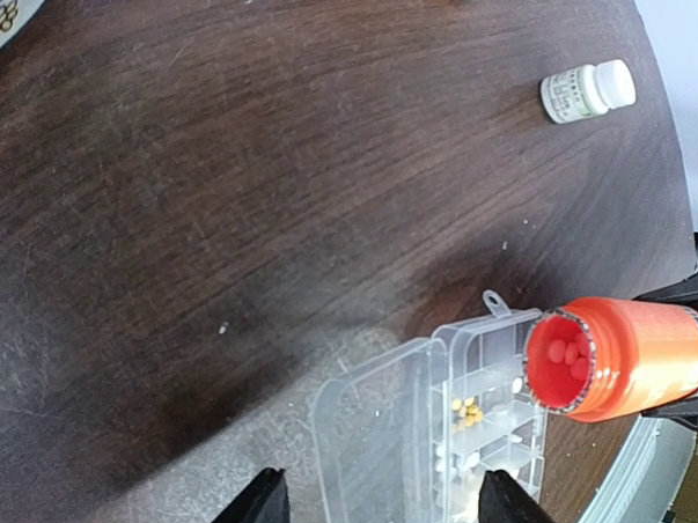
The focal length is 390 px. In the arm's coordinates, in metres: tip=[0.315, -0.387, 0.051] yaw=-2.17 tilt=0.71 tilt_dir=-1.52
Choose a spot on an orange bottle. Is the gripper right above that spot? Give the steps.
Orange bottle: at (605, 358)
Spot straight below the gripper: (317, 440)
Gap right in the picture ≈ 0.082 m
Gap up in the picture ≈ 0.028 m
Picture right, in the arm's axes = (cos(yaw), sin(yaw)) = (cos(-2.17), sin(-2.17)) = (-0.564, -0.826)
Picture up, in the arm's axes = (-sin(yaw), cos(yaw)) = (0.826, -0.564)
Move = gap right × picture right + gap up × picture up = 0.082 × (-0.564, -0.826) + 0.028 × (0.826, -0.564) = (-0.023, -0.084) m
New position = tip + move = (0.315, -0.387) + (-0.023, -0.084) = (0.292, -0.471) m
Length of the move = √((-0.023)² + (-0.084)²) = 0.087 m
Lined up (within 0.02 m)? 0.087 ≥ 0.02, so no
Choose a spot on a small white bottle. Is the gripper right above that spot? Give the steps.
Small white bottle: at (585, 91)
Spot straight below the gripper: (317, 440)
Gap right in the picture ≈ 0.133 m
Gap up in the picture ≈ 0.158 m
Picture right, in the arm's axes = (cos(yaw), sin(yaw)) = (cos(-2.17), sin(-2.17)) = (-0.564, -0.826)
Picture up, in the arm's axes = (-sin(yaw), cos(yaw)) = (0.826, -0.564)
Move = gap right × picture right + gap up × picture up = 0.133 × (-0.564, -0.826) + 0.158 × (0.826, -0.564) = (0.055, -0.199) m
New position = tip + move = (0.315, -0.387) + (0.055, -0.199) = (0.370, -0.586) m
Length of the move = √(0.055² + (-0.199)²) = 0.206 m
Lined up (within 0.02 m)? 0.206 ≥ 0.02, so no
